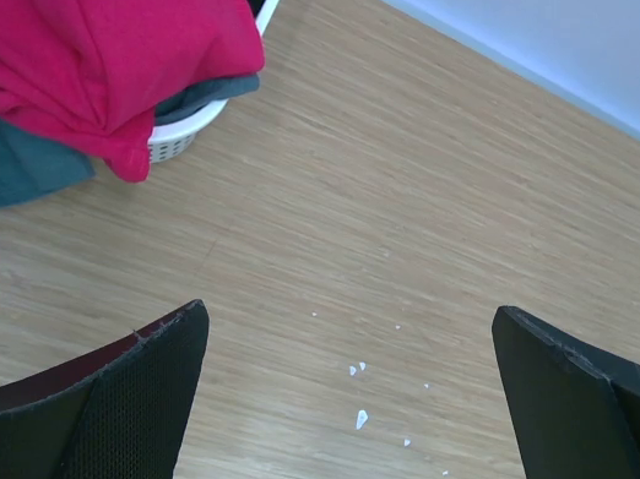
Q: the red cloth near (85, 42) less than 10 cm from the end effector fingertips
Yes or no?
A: no
